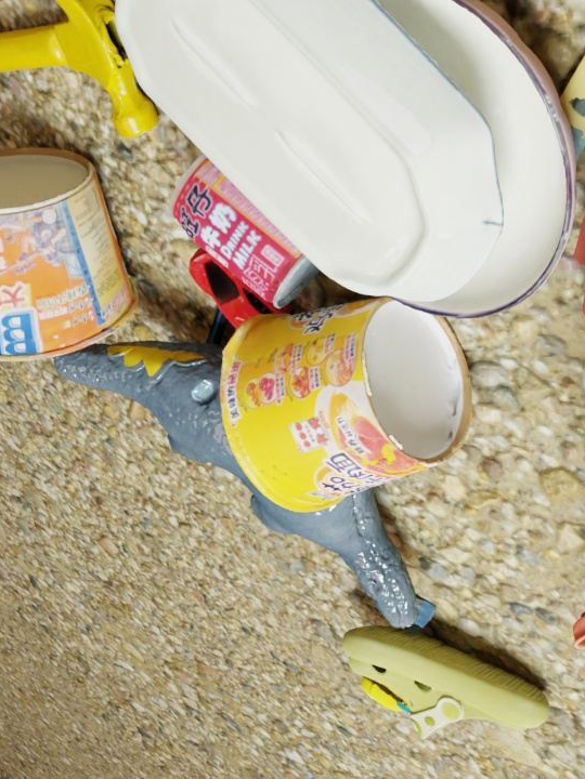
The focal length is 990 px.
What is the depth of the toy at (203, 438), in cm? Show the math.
Edge pixels: (85, 348), (433, 611)
Physical span ≈ 33.4 cm
Span in pixels = √((433 − 85)² + (611 − 348)²) = 436 px
Distance = focal length × physical span / span in pixels = 990 × 33.4 / 436 = 75.8 cm
